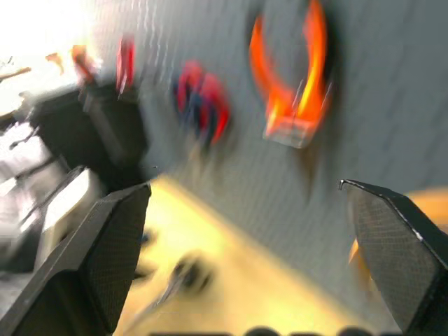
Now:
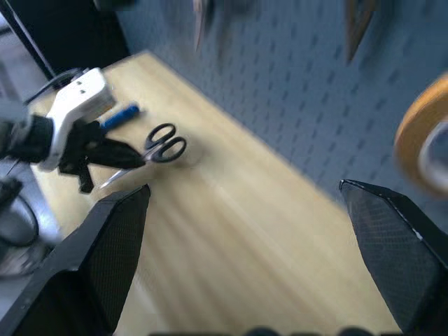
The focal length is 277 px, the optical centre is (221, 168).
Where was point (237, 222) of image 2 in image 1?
out of view
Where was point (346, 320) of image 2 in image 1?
out of view
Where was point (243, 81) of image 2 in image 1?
[241, 197]
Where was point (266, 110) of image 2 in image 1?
[265, 221]
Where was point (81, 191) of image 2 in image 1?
hidden
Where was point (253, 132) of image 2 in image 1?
[259, 240]
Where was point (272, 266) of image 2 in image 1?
out of view
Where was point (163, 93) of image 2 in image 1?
[177, 208]
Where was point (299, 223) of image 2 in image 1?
out of view
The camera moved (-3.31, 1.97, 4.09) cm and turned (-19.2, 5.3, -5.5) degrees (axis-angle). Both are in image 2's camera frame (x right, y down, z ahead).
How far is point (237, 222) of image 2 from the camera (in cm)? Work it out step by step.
In image 1: out of view, so can't triangulate
Depth ≈ 33.2 cm
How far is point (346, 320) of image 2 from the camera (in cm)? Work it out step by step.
In image 1: out of view, so can't triangulate
Depth ≈ 26.7 cm
